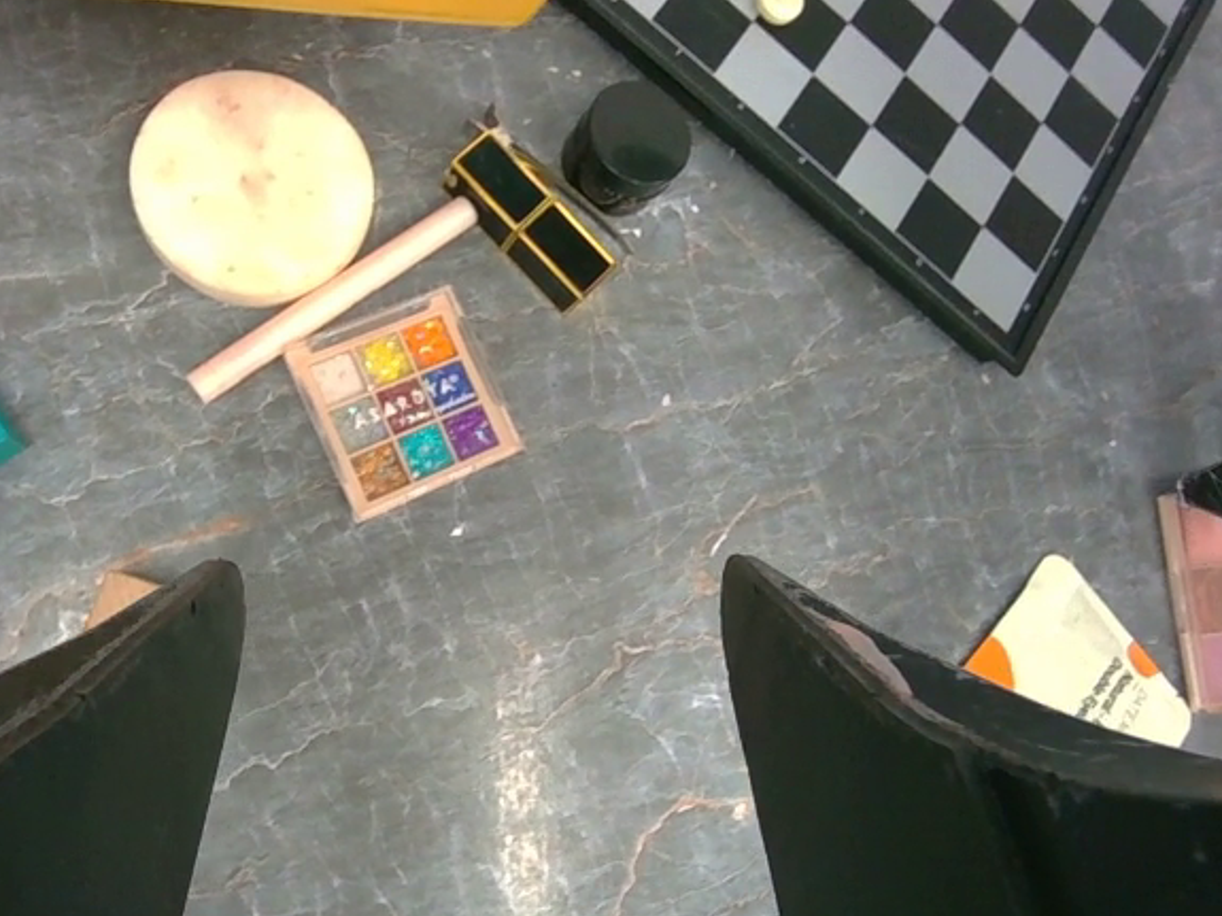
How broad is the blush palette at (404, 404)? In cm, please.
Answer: The blush palette at (404, 404) measures 6.7cm across.
